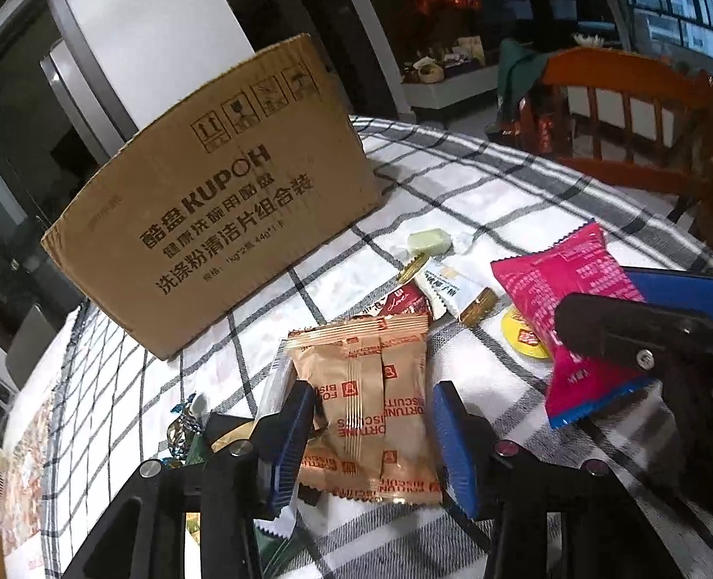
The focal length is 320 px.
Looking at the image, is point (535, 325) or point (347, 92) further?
point (347, 92)

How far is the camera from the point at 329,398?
0.381 ft

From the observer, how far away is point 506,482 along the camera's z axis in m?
0.060

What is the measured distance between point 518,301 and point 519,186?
14.2cm

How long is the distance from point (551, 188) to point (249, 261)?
0.231 m

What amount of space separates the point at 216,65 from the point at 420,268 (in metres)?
1.419

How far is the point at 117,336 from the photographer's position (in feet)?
1.076

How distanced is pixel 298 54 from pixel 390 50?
248.1 centimetres

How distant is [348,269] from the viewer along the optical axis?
0.723 ft

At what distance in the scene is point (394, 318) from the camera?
0.479 ft

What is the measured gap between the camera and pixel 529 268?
0.111m

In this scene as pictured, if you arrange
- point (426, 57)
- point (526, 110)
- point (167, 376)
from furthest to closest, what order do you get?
1. point (426, 57)
2. point (526, 110)
3. point (167, 376)

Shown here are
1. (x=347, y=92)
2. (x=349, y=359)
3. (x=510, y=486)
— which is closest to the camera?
(x=510, y=486)

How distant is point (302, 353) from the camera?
13.8 centimetres

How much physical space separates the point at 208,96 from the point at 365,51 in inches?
112.67

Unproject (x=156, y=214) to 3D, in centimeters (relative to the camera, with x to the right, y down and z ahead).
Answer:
(-13.0, -5.0, 17.4)

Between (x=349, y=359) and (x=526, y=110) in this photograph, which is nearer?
(x=349, y=359)

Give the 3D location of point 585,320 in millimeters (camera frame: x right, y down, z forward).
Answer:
(64, 8, 73)

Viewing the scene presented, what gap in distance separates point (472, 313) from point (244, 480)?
0.127m

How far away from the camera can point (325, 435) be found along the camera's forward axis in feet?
0.359

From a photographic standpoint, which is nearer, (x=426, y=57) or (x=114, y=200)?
(x=114, y=200)

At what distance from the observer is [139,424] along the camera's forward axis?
202mm

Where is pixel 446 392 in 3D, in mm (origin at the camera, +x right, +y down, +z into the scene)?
(32, 36, 104)
